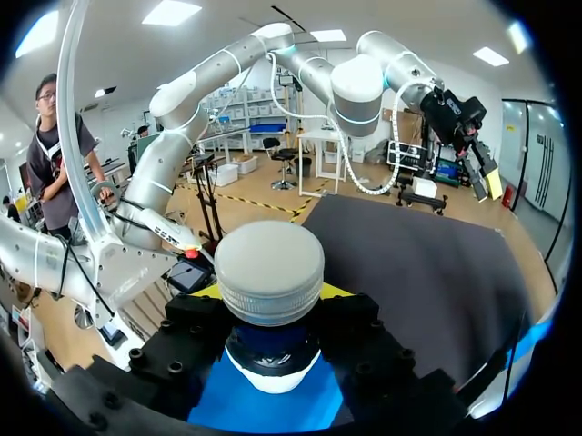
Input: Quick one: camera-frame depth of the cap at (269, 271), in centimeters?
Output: 6.5
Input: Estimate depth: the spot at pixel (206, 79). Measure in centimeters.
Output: 36.8
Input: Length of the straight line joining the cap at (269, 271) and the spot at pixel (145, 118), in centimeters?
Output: 626.0
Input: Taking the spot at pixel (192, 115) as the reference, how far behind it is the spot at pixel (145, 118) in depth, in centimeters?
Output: 368.2
